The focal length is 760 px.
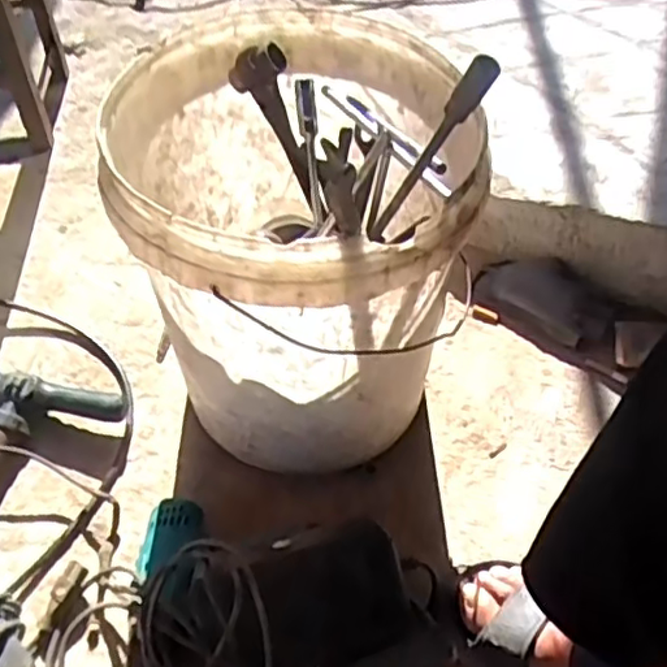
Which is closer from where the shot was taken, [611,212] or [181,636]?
[181,636]

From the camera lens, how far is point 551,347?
2.871ft

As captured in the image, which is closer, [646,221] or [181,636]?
[181,636]

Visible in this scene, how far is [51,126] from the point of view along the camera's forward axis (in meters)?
1.15

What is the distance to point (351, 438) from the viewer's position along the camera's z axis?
2.390ft

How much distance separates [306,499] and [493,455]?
20.1cm

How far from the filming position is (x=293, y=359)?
0.61 meters

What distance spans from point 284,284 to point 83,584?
38.6 centimetres

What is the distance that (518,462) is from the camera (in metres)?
0.80

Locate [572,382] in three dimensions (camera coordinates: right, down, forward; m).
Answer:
(0.265, 0.055, 0.848)

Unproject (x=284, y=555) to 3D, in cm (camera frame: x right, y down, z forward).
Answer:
(-4.0, 18.1, 61.8)

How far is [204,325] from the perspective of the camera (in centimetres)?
61.6

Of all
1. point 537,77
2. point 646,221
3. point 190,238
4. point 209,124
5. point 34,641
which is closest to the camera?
point 190,238

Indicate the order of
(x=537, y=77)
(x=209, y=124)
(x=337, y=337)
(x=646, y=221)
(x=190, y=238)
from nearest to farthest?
(x=190, y=238) < (x=337, y=337) < (x=209, y=124) < (x=646, y=221) < (x=537, y=77)

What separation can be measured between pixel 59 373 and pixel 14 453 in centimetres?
12.7

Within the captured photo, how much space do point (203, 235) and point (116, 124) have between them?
0.18m

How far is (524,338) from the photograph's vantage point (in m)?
0.89

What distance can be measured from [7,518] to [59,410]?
12.2 cm

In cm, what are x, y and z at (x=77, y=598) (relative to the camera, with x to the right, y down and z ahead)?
(-24.1, 25.0, 71.2)

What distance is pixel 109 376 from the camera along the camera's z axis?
0.87 metres

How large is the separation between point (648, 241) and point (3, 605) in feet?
2.42

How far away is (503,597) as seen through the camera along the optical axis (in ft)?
2.19

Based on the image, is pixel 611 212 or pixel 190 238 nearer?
pixel 190 238
